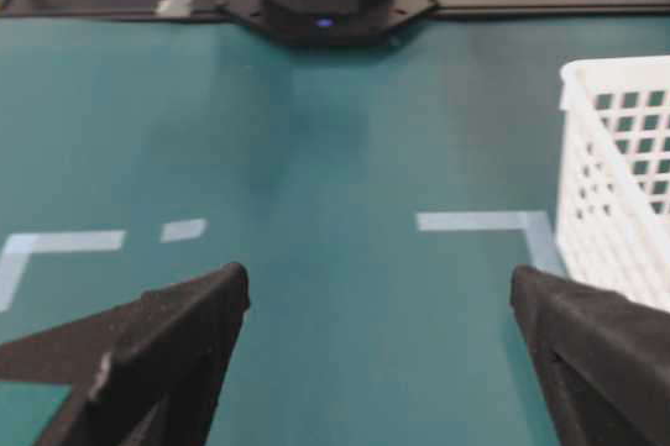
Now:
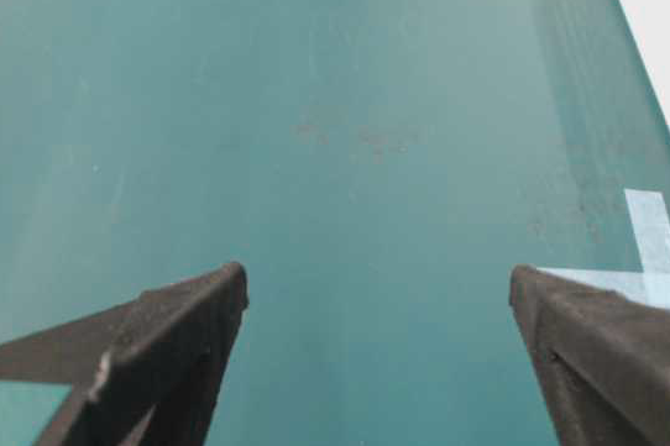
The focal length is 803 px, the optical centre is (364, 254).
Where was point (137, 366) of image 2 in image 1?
on the gripper
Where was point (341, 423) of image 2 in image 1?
out of view
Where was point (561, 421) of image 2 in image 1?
on the gripper
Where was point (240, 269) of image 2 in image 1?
on the gripper
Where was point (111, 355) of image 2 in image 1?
on the gripper
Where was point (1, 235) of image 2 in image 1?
out of view
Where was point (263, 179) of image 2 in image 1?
out of view
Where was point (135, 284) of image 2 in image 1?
out of view
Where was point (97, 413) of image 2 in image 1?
on the gripper
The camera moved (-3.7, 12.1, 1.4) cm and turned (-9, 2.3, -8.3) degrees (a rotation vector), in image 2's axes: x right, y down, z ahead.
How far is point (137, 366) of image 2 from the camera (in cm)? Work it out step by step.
In image 1: it moves with the camera, so can't triangulate
Estimated depth ~ 9.9 cm
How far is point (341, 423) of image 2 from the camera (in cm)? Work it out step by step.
In image 1: out of view, so can't triangulate
Estimated depth ~ 27.8 cm
